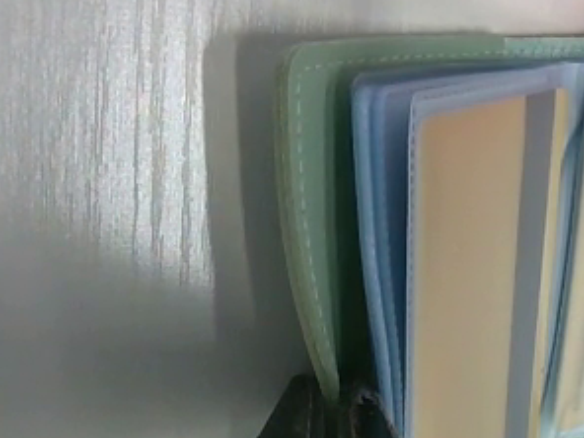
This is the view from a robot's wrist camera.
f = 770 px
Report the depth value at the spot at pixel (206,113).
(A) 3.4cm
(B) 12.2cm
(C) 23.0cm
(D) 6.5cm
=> (B)
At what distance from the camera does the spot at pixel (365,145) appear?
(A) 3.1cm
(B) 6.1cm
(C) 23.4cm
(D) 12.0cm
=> (D)
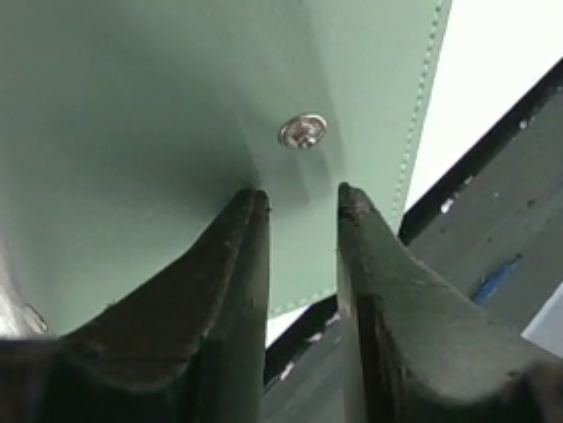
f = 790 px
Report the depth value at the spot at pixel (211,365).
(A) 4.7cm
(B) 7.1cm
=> (B)
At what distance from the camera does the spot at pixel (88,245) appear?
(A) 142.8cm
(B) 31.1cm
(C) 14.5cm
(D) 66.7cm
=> (C)
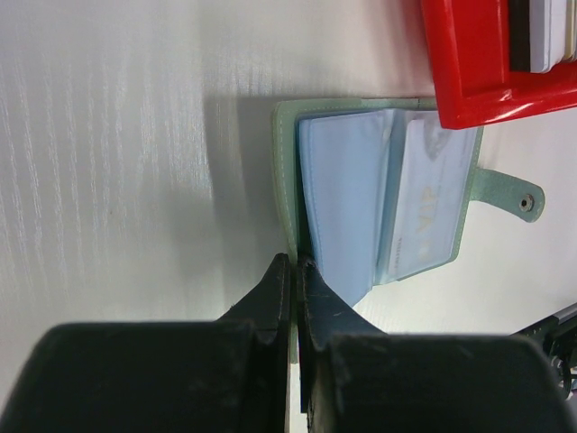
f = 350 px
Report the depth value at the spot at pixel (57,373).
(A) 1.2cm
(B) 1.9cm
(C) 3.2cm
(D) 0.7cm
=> (C)
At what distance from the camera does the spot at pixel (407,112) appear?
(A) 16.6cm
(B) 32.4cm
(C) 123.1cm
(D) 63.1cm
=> (A)
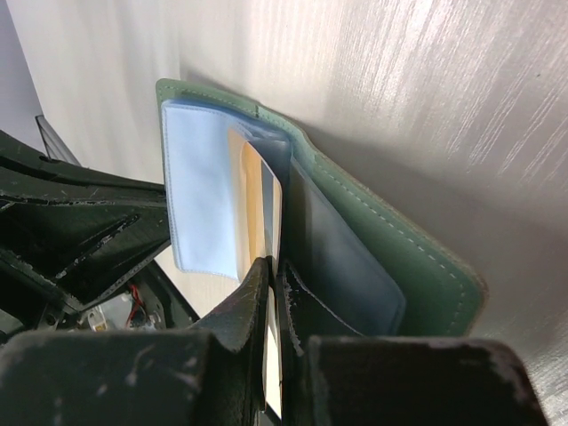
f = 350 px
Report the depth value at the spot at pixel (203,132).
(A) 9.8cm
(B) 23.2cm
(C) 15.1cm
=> (C)
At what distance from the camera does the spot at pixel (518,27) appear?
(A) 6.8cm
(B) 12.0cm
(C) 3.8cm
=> (A)
